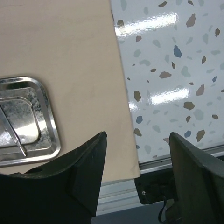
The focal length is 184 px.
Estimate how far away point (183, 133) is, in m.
0.361
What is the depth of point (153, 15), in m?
0.298
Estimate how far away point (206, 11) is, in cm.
29.9
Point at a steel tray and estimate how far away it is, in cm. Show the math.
Location: (52, 123)
Edge pixels: (14, 77), (24, 163)
Size in pixels = √((24 - 14)² + (163 - 77)²) = 87 px
Actual size ≈ 16.6 cm
Distance = focal length × actual size / size in pixels = 184 × 16.6 / 87 = 35.1 cm
